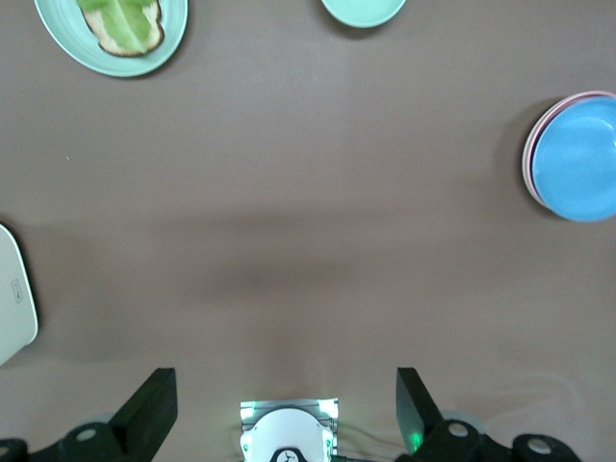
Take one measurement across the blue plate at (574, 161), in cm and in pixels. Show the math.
Real size ≈ 19.7 cm
Edges: (574, 104), (574, 219)
Size in pixels = 219 − 104 = 115 px
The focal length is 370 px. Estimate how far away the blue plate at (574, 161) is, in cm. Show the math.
Depth = focal length × real size ÷ size in pixels = 370 × 19.7 ÷ 115 = 63.4 cm
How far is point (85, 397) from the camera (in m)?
0.703
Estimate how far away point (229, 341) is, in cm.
69.2
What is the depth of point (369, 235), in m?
0.653
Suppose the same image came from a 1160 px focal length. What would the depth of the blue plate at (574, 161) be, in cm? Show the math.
Depth = focal length × real size ÷ size in pixels = 1160 × 19.7 ÷ 115 = 198.7 cm
